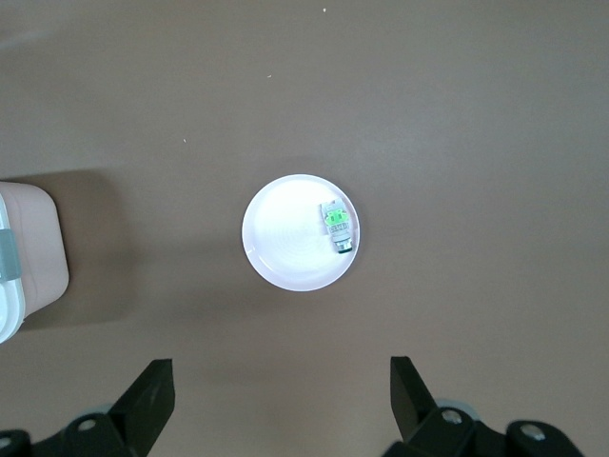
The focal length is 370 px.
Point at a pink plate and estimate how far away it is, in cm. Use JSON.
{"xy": [285, 252], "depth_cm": 59.1}
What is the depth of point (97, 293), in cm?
61.9
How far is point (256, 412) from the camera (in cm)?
63.3
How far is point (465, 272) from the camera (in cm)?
59.1
